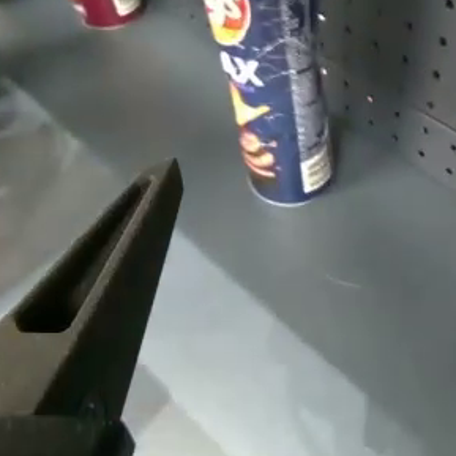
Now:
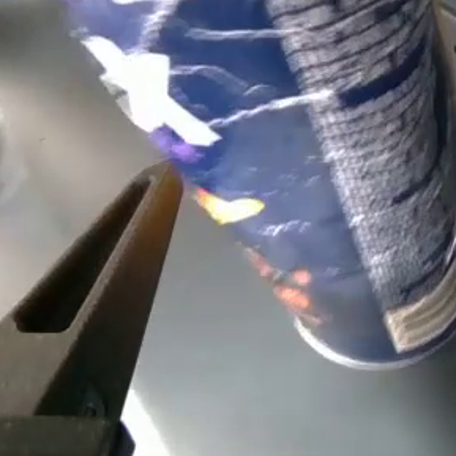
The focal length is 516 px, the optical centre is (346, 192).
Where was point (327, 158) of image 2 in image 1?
[290, 89]
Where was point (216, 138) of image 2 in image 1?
[263, 82]
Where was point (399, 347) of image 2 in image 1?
[305, 187]
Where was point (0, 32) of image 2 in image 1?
[22, 62]
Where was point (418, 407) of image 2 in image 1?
[315, 219]
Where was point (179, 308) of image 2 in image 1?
[192, 196]
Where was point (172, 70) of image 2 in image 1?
[258, 63]
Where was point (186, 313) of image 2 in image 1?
[197, 198]
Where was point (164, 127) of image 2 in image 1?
[248, 80]
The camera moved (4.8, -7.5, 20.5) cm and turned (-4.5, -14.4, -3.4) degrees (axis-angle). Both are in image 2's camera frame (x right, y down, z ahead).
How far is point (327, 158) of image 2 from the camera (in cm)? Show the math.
Match in image 1: (290, 89)
Lens distortion: small
Without the rotation = (290, 89) rotated by (4.5, 14.4, 3.4) degrees = (428, 46)
Shift in y = 46 - 158 = -112 px
Pixels from centre = 46 - 192 = -146 px
Depth = (focal length * move down - pixels from centre * move ahead) / shift = (516 * (-7.5) - (-146) * 20.5) / (-112) = (-3870 - (-2993)) / (-112) = -877 / (-112) = 7.8 cm
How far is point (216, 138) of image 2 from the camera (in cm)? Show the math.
Match in image 1: (263, 82)
Lens distortion: small
Without the rotation = (263, 82) rotated by (4.5, 14.4, 3.4) degrees = (401, 39)
Shift in x = 401 - 216 = 185 px
Pixels from centre = 401 - 346 = 55 px
Depth = (focal length * move right - pixels from centre * move ahead) / shift = (516 * 4.8 - 55 * 20.5) / 185 = (2476.8 - 1127.5) / 185 = 1349.3 / 185 = 7.3 cm
